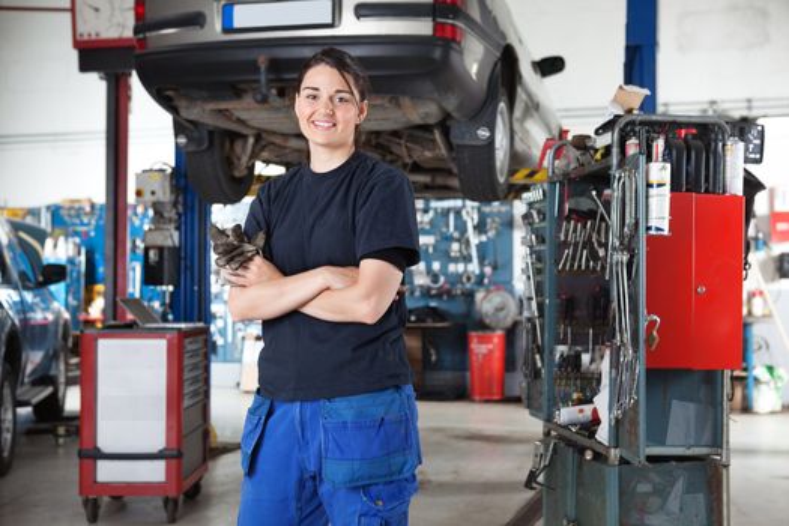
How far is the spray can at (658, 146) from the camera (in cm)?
264.1
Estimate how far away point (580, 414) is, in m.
3.180
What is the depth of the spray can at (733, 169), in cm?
275.2
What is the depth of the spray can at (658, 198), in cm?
252.5
